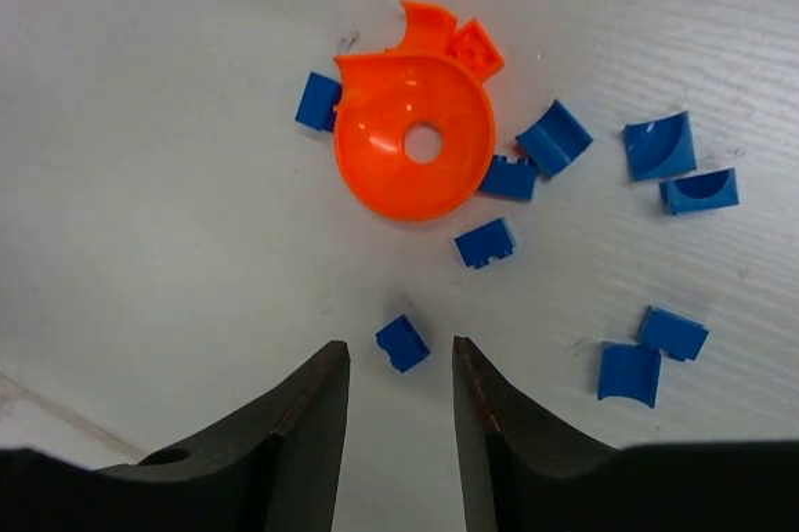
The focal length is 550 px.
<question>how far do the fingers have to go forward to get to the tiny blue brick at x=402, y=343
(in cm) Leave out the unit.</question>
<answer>1.7</answer>
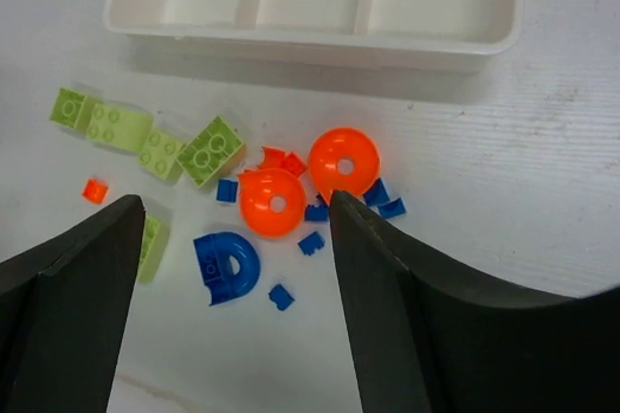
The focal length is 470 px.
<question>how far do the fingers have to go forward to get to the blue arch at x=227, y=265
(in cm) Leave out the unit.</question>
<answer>6.6</answer>
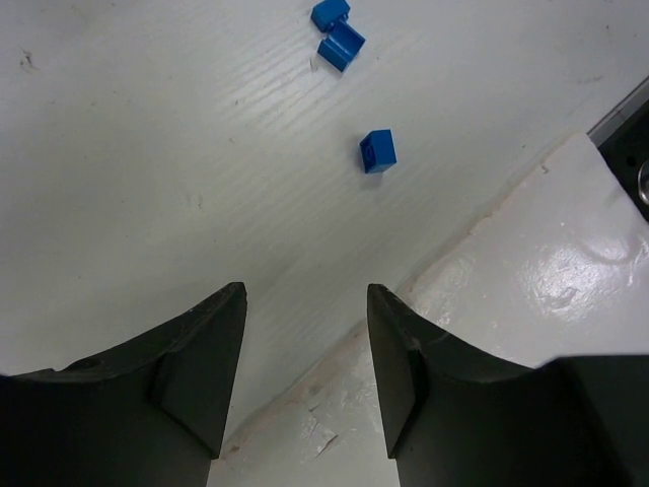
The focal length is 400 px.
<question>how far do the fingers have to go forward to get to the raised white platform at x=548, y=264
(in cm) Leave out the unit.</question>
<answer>4.3</answer>
